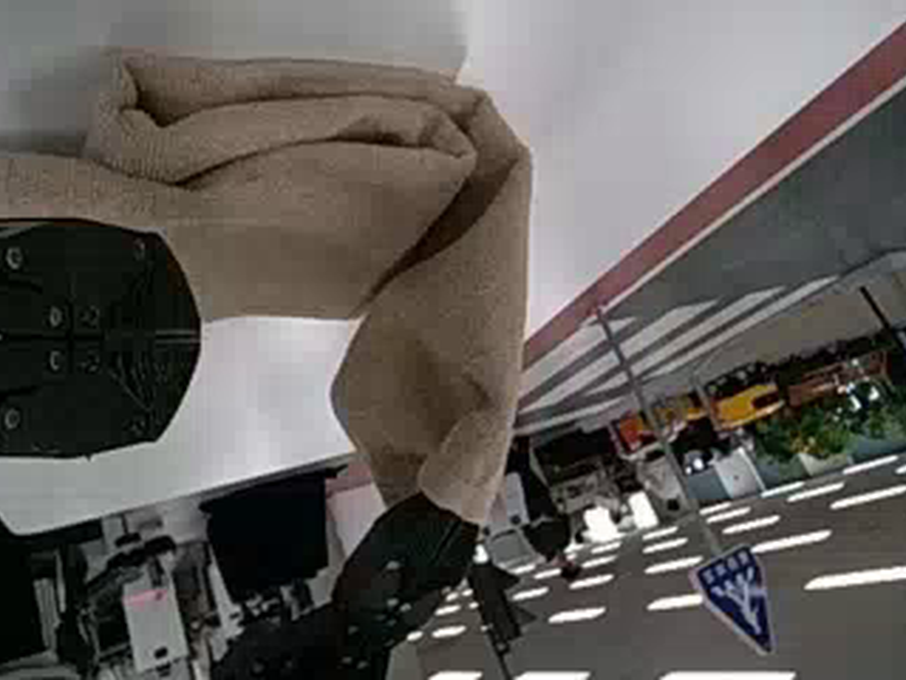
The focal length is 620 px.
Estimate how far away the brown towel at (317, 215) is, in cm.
28.8
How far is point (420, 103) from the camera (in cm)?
29.5
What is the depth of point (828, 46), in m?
0.386
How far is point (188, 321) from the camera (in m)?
0.190
